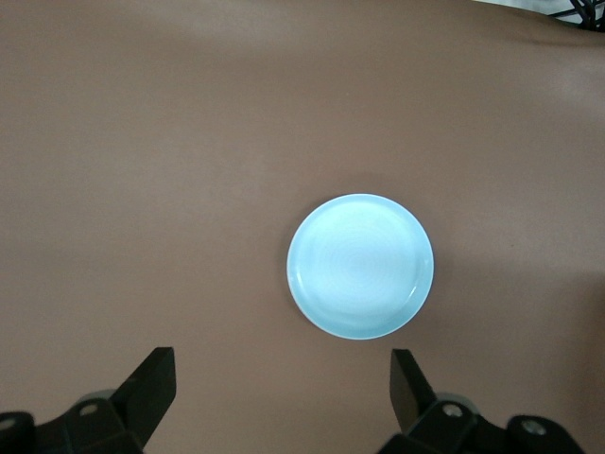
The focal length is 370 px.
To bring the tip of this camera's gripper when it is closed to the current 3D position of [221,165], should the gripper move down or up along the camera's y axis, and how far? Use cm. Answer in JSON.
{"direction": "up", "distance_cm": 14.8}

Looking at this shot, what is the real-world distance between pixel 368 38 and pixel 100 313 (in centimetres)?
50.9

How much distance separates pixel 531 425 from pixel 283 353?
0.415 m

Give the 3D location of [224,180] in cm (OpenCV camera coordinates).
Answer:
(-10.7, -6.7, 48.2)

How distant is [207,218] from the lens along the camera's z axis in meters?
0.483

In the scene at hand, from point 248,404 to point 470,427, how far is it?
1.461ft

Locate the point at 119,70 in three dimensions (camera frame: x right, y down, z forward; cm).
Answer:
(-24.6, -21.2, 48.0)

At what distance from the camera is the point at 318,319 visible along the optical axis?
0.472m

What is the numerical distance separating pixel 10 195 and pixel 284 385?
444 mm

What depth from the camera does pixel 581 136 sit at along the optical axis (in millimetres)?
480

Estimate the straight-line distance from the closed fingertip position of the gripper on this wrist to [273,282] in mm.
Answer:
322

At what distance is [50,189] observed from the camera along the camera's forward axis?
48.4cm

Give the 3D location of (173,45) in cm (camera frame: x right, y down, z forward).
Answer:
(-17.4, -24.4, 47.9)

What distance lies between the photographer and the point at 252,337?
486mm

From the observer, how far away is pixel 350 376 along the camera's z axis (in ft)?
1.596

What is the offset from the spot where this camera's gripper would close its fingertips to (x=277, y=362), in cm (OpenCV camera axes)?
(-2.7, 11.3, 32.2)

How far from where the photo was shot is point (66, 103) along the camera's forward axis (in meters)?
0.481

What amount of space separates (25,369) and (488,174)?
2.197 feet

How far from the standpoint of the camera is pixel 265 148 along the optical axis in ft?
1.580

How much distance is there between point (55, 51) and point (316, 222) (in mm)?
412

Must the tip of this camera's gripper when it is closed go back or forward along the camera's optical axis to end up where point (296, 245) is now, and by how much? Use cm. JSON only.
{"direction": "forward", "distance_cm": 30.6}

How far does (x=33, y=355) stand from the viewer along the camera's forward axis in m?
0.488
